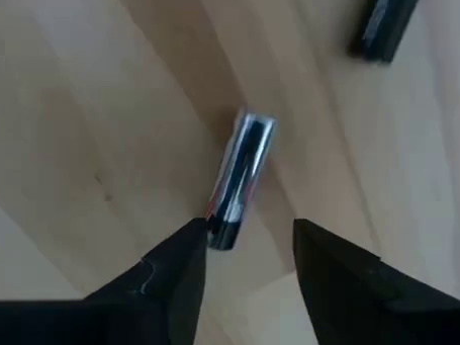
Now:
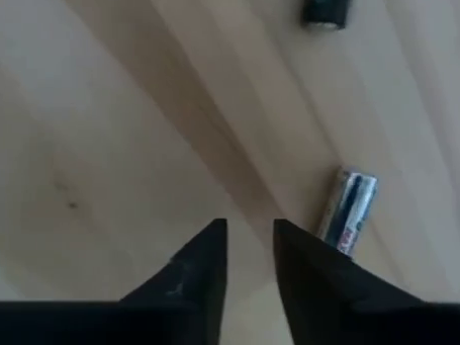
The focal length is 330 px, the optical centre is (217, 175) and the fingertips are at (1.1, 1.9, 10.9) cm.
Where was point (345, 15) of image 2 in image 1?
[393, 53]
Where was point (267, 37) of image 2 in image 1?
[312, 60]
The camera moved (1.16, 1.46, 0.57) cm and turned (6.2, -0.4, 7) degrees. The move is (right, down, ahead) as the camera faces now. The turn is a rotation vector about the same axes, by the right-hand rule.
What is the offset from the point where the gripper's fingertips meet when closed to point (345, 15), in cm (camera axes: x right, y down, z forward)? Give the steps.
Same point in image 1: (393, 53)
Lens distortion: small
Without the rotation = (393, 53) rotated by (-6.2, 0.4, -7) degrees = (376, 72)
Parallax in y = 72 - 15 = 57 px
Pixels from centre = 72 - 175 = -103 px
Depth = (focal length · move down - pixels from centre · move ahead) / parallax = (330 · 1.46 - (-103) · 0.57) / 57 = (481.8 - (-58.71)) / 57 = 540.51 / 57 = 9.5 cm
Right of the camera = (x - centre x) · depth / focal length = (345 - 217) · 9.5 / 330 = 3.7 cm
Down from the camera = (y - centre y) · depth / focal length = (15 - 175) · 9.5 / 330 = -4.6 cm
From the fingertips = (right, down, depth) - fingertips = (3.7, -4.6, 9.5) - (1.1, 1.9, 10.9) = (2.6, -6.5, -1.4) cm
Would the fingertips close on that exact spot? no
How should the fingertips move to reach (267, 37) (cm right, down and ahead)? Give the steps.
Same point in image 1: (312, 60)
Lens distortion: small
Without the rotation = (312, 60) rotated by (-6.2, 0.4, -7) degrees = (299, 88)
Parallax in y = 88 - 37 = 51 px
Pixels from centre = 88 - 175 = -87 px
Depth = (focal length · move down - pixels from centre · move ahead) / parallax = (330 · 1.46 - (-87) · 0.57) / 51 = (481.8 - (-49.59)) / 51 = 531.39 / 51 = 10.4 cm
Right of the camera = (x - centre x) · depth / focal length = (267 - 217) · 10.4 / 330 = 1.6 cm
Down from the camera = (y - centre y) · depth / focal length = (37 - 175) · 10.4 / 330 = -4.3 cm
From the fingertips = (right, down, depth) - fingertips = (1.6, -4.3, 10.4) - (1.1, 1.9, 10.9) = (0.5, -6.2, -0.5) cm
Would the fingertips close on that exact spot? no
